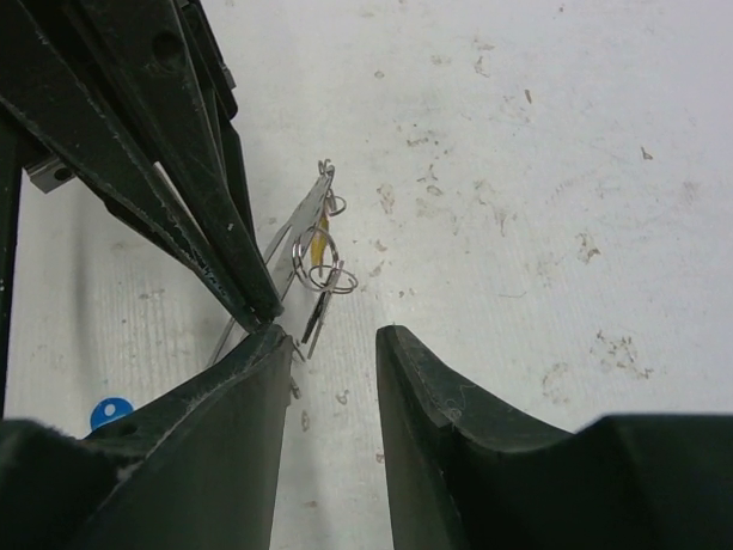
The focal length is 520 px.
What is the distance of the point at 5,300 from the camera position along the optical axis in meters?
0.283

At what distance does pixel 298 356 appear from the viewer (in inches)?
11.50

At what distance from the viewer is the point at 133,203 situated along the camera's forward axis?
136 millimetres

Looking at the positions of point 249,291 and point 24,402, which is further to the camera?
point 24,402

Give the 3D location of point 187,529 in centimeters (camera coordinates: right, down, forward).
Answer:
(-2.1, 3.0, 6.1)

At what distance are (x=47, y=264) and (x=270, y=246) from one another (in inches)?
5.14

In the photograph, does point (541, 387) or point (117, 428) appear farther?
point (541, 387)

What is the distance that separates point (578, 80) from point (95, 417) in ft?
1.296

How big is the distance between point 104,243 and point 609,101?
0.364 metres

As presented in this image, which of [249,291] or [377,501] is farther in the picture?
[377,501]

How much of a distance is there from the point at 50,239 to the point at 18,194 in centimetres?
3.9

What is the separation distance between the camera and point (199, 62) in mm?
165

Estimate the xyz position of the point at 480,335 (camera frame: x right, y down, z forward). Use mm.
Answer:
(67, 36, 310)

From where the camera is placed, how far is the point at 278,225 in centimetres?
32.0

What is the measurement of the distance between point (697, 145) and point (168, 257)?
37.7 centimetres

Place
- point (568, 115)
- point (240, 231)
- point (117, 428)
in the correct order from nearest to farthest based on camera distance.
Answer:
point (117, 428) → point (240, 231) → point (568, 115)

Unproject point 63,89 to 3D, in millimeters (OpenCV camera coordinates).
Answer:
(-73, -45, 121)

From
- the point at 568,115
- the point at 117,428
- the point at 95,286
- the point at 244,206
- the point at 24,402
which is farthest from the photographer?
the point at 568,115

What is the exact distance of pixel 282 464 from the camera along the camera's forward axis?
0.270m

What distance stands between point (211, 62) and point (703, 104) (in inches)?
15.18

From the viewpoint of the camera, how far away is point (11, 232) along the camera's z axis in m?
0.297

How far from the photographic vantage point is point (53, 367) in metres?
0.273

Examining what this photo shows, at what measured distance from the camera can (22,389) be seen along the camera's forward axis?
26.7 centimetres
